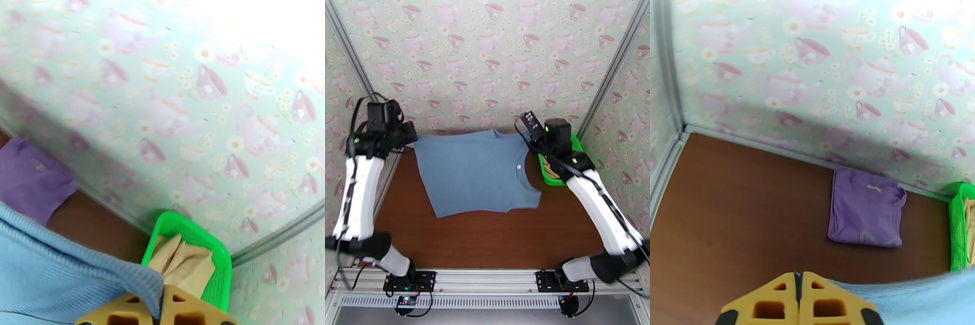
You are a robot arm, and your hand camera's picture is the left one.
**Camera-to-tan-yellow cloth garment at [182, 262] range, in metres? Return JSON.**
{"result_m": 0.540}

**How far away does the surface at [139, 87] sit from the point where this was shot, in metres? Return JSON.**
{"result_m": 0.423}

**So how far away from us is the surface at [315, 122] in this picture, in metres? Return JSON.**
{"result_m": 0.359}

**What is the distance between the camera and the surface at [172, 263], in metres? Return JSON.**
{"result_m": 0.516}

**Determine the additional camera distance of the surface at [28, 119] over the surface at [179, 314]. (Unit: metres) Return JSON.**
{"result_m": 0.471}

